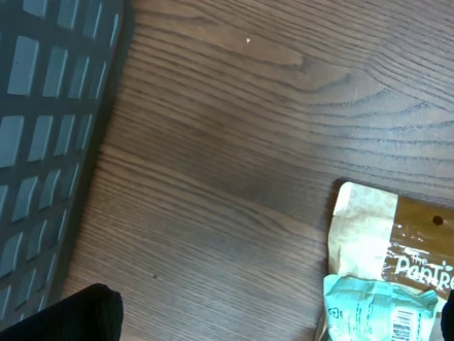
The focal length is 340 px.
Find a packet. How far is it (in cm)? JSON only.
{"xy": [380, 315], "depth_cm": 23.5}
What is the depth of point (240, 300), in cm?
29.3
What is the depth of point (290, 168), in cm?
27.1
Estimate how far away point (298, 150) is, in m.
0.268
